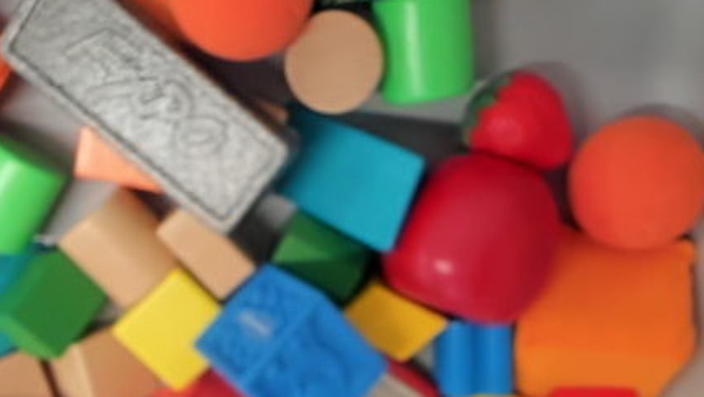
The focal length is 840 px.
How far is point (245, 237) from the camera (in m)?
0.422
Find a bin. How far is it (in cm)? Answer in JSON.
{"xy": [670, 7], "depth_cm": 40.1}
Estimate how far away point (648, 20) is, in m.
0.403
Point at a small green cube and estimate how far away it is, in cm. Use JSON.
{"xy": [52, 303], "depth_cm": 39.1}
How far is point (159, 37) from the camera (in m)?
0.343
